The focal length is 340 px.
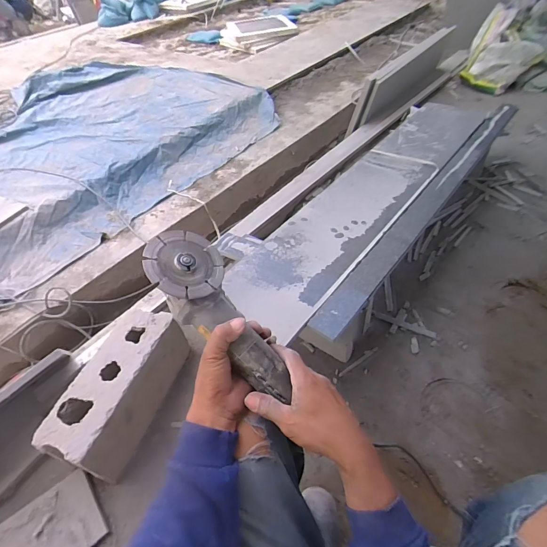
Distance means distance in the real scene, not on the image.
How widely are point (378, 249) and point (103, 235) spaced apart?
118.4 centimetres

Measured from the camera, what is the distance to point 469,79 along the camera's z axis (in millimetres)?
2153

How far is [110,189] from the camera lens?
65.26 inches

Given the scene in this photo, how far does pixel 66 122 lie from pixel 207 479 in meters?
2.40

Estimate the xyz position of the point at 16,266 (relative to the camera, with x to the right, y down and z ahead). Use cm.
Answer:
(-106.8, -3.0, 141.0)

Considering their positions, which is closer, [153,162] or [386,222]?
[386,222]

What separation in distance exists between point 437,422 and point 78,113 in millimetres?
2528

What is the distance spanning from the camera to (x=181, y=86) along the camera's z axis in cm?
237.2

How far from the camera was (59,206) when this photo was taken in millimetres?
1543

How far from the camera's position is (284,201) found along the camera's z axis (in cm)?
145.9

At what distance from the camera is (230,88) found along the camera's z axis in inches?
91.71

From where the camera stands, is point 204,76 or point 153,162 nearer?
point 153,162

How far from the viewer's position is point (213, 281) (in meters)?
0.46

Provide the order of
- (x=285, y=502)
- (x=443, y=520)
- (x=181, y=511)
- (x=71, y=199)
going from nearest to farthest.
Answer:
1. (x=181, y=511)
2. (x=285, y=502)
3. (x=443, y=520)
4. (x=71, y=199)

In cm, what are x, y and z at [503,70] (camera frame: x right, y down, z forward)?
(145.2, -127.7, 214.1)

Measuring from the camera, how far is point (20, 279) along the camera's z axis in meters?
1.36

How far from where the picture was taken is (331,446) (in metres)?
0.38

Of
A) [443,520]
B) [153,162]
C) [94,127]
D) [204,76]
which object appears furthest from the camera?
[204,76]

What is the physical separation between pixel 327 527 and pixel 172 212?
4.411ft

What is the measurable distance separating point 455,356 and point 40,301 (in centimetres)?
142.3

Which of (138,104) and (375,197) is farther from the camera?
(138,104)

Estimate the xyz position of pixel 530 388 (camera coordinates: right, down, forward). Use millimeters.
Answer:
(675, 301, 891)

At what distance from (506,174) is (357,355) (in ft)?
3.87
